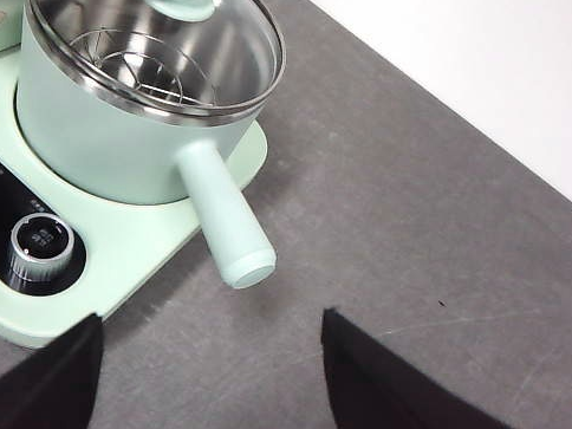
Toward the lid at x=180, y=44, does the steamer at x=121, y=132 need to move up or down in the image? up
If the lid at x=180, y=44 stays put, must the gripper move to the right to align with it? (yes/no) no
Judging by the photo, is the steamer at x=121, y=132 left of the gripper fingertips or right of them? left
